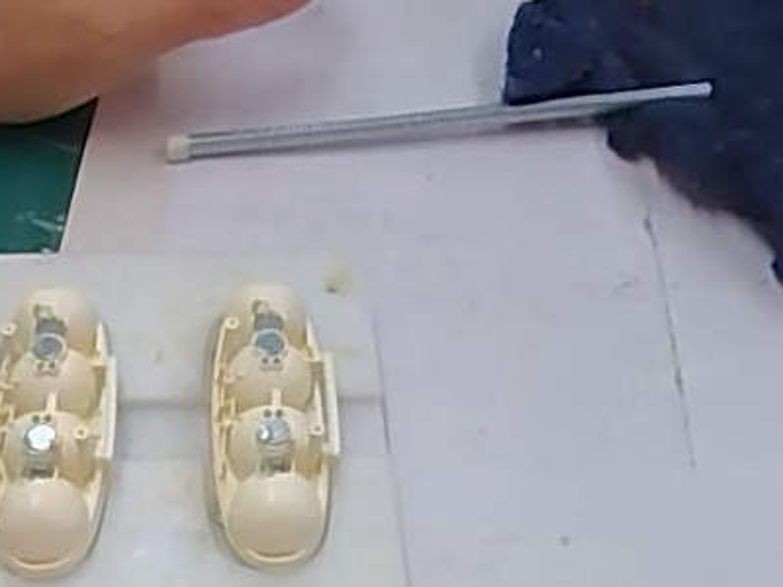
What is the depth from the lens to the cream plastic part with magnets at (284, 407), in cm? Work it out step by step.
Opposite edges: (275, 283), (275, 565)
Actual size across the view ≈ 5.8 cm
Size in pixels = 565 - 283 = 282 px
Focal length ≈ 1100 px
Distance from the camera = focal length * actual size / size in pixels = 1100 * 5.8 / 282 = 22.6 cm
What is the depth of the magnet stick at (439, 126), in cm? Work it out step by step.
Opposite edges: (165, 150), (712, 93)
Actual size across the view ≈ 15.8 cm
Size in pixels = sqrt((712 - 165)^2 + (150 - 93)^2) = 550 px
Distance from the camera = focal length * actual size / size in pixels = 1100 * 15.8 / 550 = 31.6 cm
